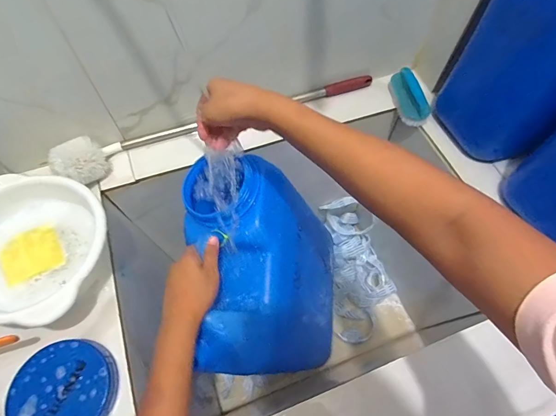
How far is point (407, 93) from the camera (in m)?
0.631
